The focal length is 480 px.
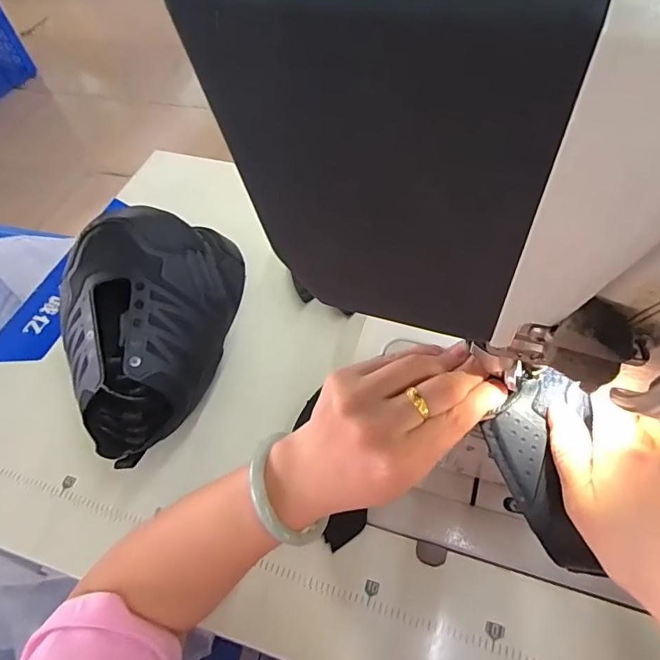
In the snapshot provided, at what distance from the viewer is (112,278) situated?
1.484 feet

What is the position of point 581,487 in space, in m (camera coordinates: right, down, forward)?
(0.124, 0.077, 0.231)

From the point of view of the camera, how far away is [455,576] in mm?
394

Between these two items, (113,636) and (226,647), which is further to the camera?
(226,647)

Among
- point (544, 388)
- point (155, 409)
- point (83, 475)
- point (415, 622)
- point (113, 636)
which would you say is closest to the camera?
point (544, 388)

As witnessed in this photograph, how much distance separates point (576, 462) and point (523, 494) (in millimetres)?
36

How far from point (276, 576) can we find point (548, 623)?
0.720ft

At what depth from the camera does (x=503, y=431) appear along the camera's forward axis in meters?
0.27

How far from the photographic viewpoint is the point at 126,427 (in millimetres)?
429

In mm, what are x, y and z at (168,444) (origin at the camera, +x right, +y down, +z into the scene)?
(-155, 110, 483)

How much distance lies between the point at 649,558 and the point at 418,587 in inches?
8.71

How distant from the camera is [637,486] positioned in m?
0.22

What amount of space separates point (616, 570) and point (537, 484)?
0.05 meters

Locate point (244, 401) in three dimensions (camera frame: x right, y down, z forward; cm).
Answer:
(-8.7, 7.3, 50.8)

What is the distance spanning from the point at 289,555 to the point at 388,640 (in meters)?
0.10

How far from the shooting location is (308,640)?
0.39 m

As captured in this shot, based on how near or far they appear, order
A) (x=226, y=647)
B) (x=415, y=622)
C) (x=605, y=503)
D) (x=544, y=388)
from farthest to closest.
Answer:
1. (x=226, y=647)
2. (x=415, y=622)
3. (x=544, y=388)
4. (x=605, y=503)

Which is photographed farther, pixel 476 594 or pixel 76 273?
pixel 76 273

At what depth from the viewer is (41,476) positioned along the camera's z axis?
1.593ft

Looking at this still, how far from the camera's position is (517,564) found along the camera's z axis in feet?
1.26

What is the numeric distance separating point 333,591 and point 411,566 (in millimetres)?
67

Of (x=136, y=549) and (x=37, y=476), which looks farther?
(x=37, y=476)

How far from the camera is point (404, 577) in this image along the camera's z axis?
0.40 meters
